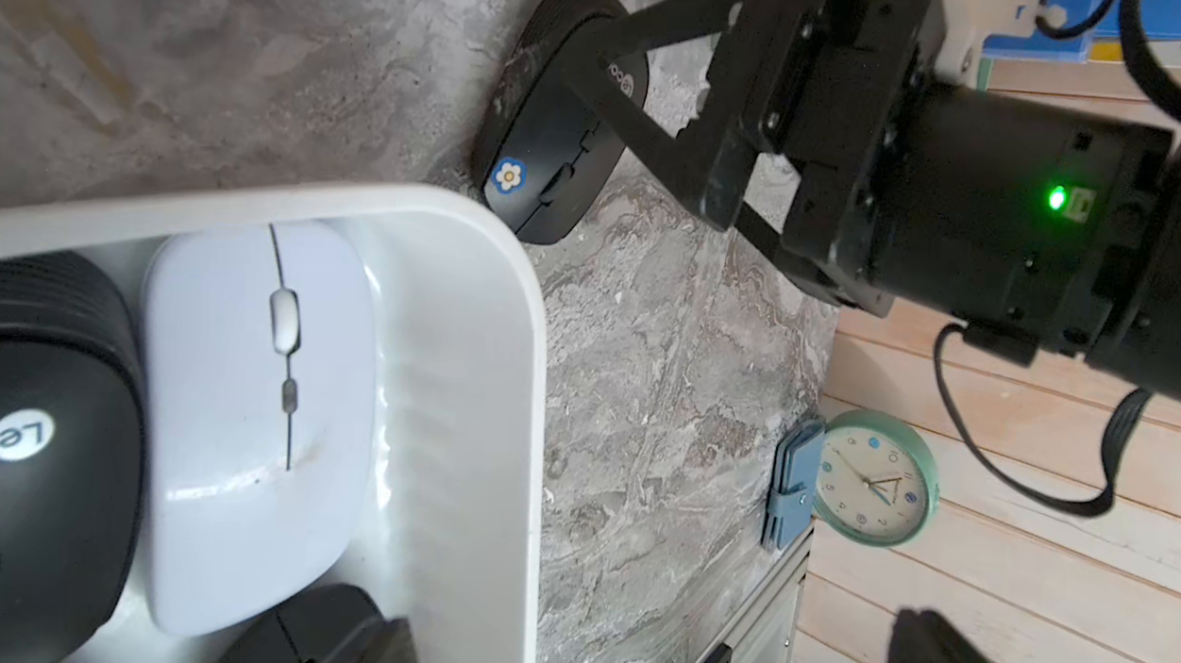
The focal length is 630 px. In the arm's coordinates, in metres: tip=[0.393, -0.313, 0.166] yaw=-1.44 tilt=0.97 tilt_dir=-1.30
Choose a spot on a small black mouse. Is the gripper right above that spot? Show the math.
Small black mouse: at (286, 643)
Where the gripper would land: (257, 394)
Error right in the picture ≈ -0.003 m
Error up in the picture ≈ -0.084 m
Picture right, in the arm's axes = (cos(yaw), sin(yaw)) = (cos(-1.44), sin(-1.44)) = (0.130, -0.991)
Picture up, in the arm's axes = (-sin(yaw), cos(yaw)) = (0.991, 0.130)
Move = error right × picture right + error up × picture up = -0.003 × (0.130, -0.991) + (-0.084) × (0.991, 0.130) = (-0.084, -0.008) m
New position = tip + move = (0.393, -0.313) + (-0.084, -0.008) = (0.309, -0.321) m
Distance to move = √((-0.084)² + (-0.008)²) = 0.084 m
Lined up (within 0.02 m)? 0.084 ≥ 0.02, so no
